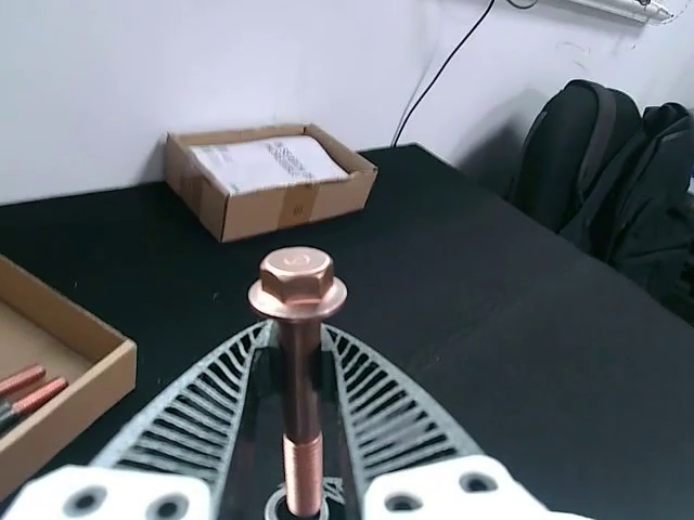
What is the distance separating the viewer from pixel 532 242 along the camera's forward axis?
0.668 meters

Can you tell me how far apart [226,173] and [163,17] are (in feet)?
0.533

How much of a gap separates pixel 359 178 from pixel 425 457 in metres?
0.537

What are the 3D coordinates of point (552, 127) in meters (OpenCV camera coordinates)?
(0.404, -0.262, 0.974)

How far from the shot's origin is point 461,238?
63.2cm

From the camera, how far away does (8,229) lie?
0.454m

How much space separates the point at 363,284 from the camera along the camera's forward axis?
497 mm

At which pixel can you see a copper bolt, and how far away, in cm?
(297,284), 11.2 cm

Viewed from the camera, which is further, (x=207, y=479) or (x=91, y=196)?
(x=91, y=196)

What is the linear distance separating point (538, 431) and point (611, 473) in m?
0.055

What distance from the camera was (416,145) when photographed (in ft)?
2.971

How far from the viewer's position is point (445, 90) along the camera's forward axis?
0.848m

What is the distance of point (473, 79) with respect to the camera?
0.882 m

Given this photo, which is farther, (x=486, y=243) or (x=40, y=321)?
(x=486, y=243)

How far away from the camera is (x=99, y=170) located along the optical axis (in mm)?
532

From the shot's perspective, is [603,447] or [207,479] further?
[603,447]

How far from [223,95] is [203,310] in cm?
29.2

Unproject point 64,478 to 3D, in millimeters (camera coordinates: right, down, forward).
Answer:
(-43, 33, 74)
